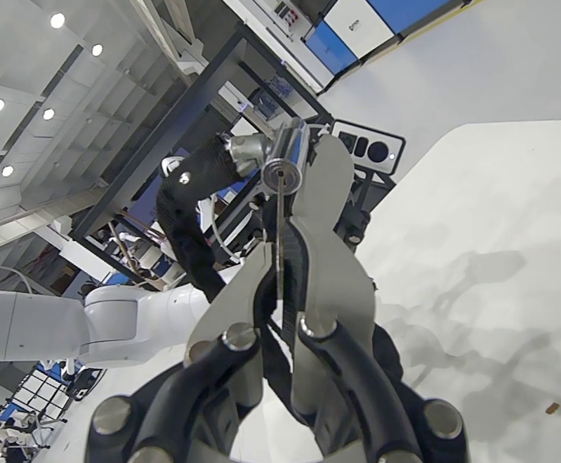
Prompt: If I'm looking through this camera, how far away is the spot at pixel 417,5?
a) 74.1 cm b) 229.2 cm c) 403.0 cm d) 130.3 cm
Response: c

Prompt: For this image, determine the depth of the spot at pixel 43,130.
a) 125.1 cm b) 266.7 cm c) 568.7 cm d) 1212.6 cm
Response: c

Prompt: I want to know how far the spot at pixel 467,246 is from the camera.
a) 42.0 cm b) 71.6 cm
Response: a

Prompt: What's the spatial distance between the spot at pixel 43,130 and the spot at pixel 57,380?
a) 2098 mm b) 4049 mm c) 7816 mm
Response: b

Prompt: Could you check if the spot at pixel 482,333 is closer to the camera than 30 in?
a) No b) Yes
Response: b

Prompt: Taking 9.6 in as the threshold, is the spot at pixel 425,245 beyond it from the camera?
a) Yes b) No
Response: a

